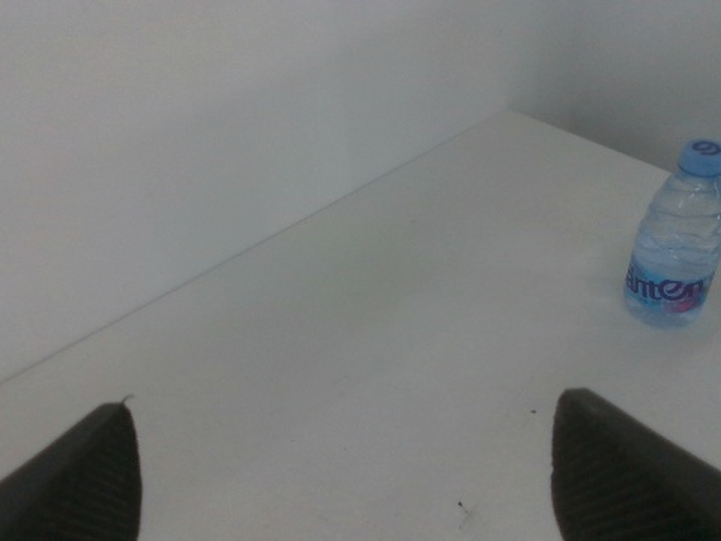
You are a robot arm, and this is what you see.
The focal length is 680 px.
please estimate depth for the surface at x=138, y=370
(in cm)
63.8cm.
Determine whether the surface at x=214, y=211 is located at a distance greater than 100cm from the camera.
No.
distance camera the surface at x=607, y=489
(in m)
0.101m.
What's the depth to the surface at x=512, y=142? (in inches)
34.2in.
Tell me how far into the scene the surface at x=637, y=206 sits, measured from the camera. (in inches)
29.1in.
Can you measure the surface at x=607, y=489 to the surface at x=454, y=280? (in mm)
592mm.
